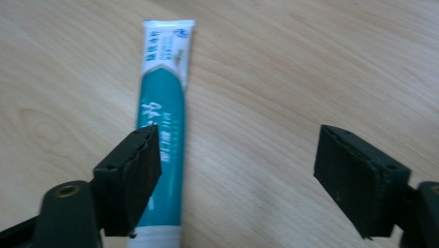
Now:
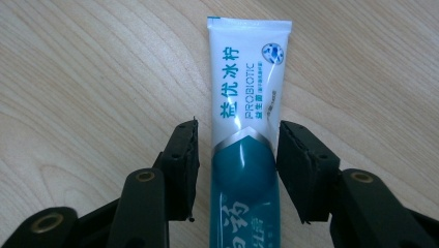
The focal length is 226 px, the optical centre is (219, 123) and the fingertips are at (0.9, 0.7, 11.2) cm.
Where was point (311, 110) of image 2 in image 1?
[211, 66]
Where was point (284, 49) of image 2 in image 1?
[188, 32]
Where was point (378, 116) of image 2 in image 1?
[253, 67]
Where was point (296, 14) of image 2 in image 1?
[200, 20]
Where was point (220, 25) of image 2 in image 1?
[151, 24]
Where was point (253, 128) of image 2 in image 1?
[164, 63]
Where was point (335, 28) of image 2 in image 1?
[224, 25]
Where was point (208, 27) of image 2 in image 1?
[144, 25]
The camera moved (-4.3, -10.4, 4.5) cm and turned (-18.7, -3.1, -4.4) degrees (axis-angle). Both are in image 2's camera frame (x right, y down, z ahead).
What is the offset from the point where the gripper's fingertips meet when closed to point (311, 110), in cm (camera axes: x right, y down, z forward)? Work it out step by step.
Match in image 1: (211, 66)
Lens distortion: small
Corrected for the turn = (211, 66) rotated by (18.7, 3.1, 4.4) degrees = (231, -23)
Shift in y = -23 − 110 = -133 px
Pixels from centre = -23 − 123 = -146 px
Depth = (focal length × move down − pixels from centre × move ahead) ÷ shift = (226 × (-10.4) − (-146) × 4.5) ÷ (-133) = (-2350.4 − (-657)) ÷ (-133) = -1693.4 ÷ (-133) = 12.7 cm
Right of the camera = (x − centre x) × depth ÷ focal length = (311 − 219) × 12.7 ÷ 226 = 5.2 cm
Down from the camera = (y − centre y) × depth ÷ focal length = (110 − 123) × 12.7 ÷ 226 = -0.7 cm
From the fingertips = (right, down, depth) − fingertips = (5.2, -0.7, 12.7) − (0.9, 0.7, 11.2) = (4.3, -1.4, 1.5) cm
Is that point where the fingertips would close? no
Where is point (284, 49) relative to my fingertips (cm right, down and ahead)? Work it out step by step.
Match in image 1: (188, 32)
Lens distortion: small
Corrected for the turn = (188, 32) rotated by (18.7, 3.1, 4.4) degrees = (207, -72)
Shift in y = -72 − 49 = -121 px
Pixels from centre = -72 − 123 = -195 px
Depth = (focal length × move down − pixels from centre × move ahead) ÷ shift = (226 × (-10.4) − (-195) × 4.5) ÷ (-121) = (-2350.4 − (-877.5)) ÷ (-121) = -1472.9 ÷ (-121) = 12.2 cm
Right of the camera = (x − centre x) × depth ÷ focal length = (284 − 219) × 12.2 ÷ 226 = 3.5 cm
Down from the camera = (y − centre y) × depth ÷ focal length = (49 − 123) × 12.2 ÷ 226 = -4.0 cm
From the fingertips = (right, down, depth) − fingertips = (3.5, -4.0, 12.2) − (0.9, 0.7, 11.2) = (2.6, -4.7, 1.0) cm
Is that point where the fingertips would close? no
